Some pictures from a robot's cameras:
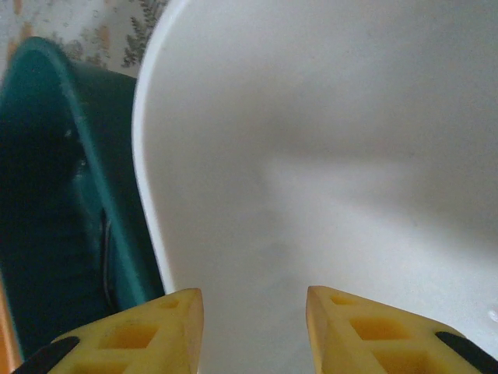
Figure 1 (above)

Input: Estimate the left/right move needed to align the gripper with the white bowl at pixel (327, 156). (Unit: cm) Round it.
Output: right 3
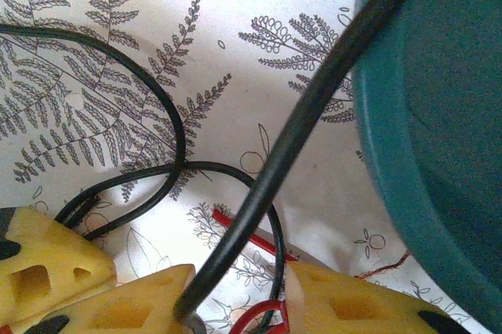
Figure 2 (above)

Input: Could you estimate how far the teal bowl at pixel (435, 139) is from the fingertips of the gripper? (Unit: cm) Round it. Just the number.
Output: 7
